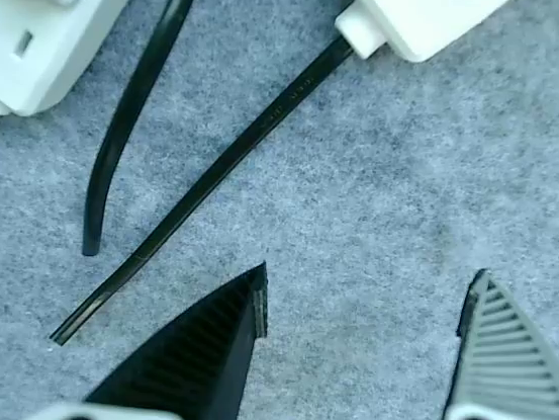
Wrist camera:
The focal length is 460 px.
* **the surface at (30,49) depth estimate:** 10.3cm
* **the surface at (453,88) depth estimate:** 12.2cm
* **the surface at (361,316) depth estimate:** 15.7cm
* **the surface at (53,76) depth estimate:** 10.7cm
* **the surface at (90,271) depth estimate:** 15.3cm
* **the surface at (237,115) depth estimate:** 12.7cm
